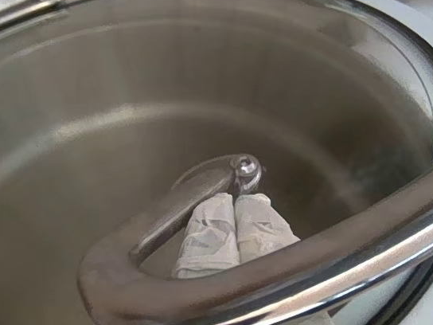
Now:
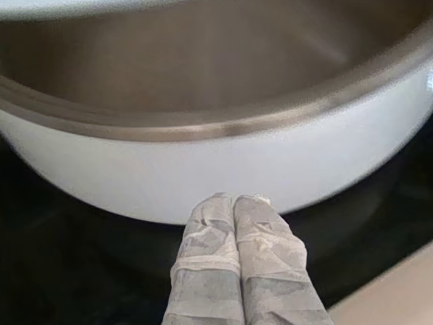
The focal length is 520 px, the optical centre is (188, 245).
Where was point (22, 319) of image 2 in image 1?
out of view
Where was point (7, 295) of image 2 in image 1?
out of view
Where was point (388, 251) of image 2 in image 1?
out of view
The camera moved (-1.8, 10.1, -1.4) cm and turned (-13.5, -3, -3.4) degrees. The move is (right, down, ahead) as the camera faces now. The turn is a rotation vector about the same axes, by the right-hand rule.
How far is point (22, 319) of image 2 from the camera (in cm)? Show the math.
Same point in image 1: out of view, so can't triangulate
Estimated depth ≈ 29.7 cm
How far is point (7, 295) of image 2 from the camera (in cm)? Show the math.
Same point in image 1: out of view, so can't triangulate
Estimated depth ≈ 30.4 cm
